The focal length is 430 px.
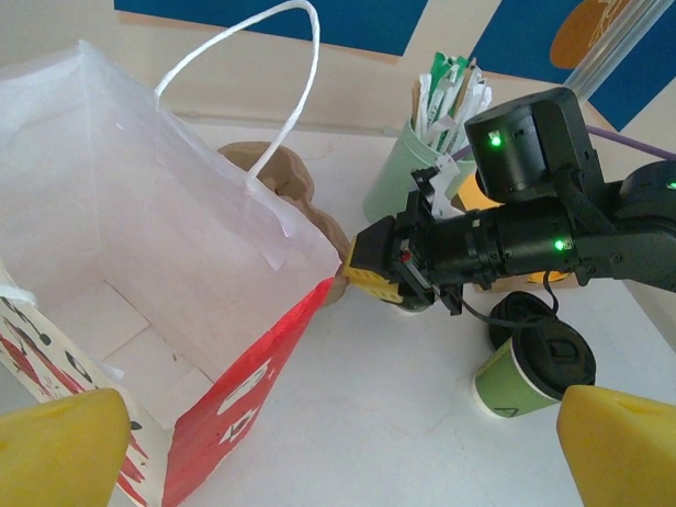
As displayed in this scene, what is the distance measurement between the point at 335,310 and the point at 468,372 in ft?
0.579

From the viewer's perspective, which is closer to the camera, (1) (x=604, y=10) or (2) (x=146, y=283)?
(2) (x=146, y=283)

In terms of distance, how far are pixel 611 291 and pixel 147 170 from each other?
2.372 ft

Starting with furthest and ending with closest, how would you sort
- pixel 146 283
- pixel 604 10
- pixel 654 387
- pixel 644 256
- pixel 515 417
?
pixel 604 10, pixel 654 387, pixel 515 417, pixel 146 283, pixel 644 256

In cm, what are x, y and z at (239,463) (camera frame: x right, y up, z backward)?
(-8.7, -18.7, -38.3)

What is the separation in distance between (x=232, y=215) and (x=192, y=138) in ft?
0.160

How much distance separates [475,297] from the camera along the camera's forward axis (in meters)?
0.598

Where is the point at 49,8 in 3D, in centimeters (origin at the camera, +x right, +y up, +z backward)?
(-33.7, 28.7, -49.5)

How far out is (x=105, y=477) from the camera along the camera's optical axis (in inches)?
3.44

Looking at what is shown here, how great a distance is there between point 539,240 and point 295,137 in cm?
47.3

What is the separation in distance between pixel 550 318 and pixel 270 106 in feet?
1.687

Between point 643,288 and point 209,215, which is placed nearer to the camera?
point 209,215

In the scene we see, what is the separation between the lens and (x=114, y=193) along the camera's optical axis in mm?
331

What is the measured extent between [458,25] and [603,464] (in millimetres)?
730

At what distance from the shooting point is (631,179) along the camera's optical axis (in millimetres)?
280

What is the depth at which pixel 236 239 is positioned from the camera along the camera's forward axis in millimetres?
270

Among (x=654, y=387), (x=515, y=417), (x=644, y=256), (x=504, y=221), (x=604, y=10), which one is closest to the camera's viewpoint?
(x=644, y=256)

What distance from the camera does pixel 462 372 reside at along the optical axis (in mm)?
516

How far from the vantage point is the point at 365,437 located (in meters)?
0.433

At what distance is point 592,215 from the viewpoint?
267 millimetres

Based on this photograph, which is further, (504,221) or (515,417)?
(515,417)

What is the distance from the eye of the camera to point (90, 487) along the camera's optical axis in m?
0.082

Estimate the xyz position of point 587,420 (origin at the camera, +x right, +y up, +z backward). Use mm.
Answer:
(49, -33, -84)
